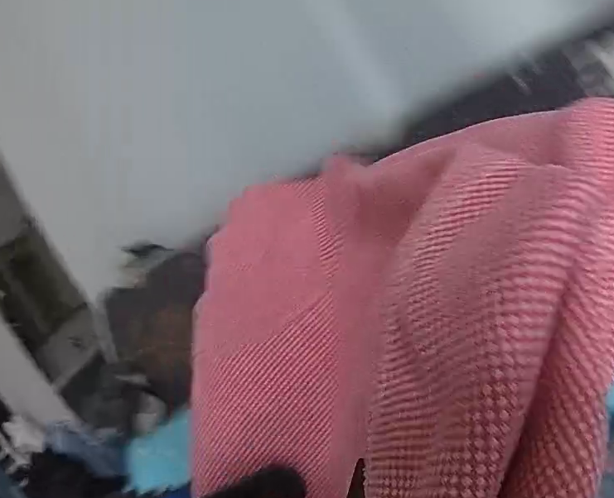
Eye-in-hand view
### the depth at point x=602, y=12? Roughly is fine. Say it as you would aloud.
seventy-six centimetres

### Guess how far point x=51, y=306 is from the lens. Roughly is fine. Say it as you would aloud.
three hundred fifty-four centimetres

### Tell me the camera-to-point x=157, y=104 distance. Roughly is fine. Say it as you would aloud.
one hundred thirty-one centimetres

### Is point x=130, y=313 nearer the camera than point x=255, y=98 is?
nope

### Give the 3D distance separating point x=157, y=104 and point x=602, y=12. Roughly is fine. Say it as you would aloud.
one hundred seven centimetres

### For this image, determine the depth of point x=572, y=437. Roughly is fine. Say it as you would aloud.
six centimetres

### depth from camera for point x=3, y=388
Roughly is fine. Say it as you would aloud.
two hundred ninety-one centimetres

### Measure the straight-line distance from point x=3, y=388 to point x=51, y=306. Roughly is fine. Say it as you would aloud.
seventy-eight centimetres

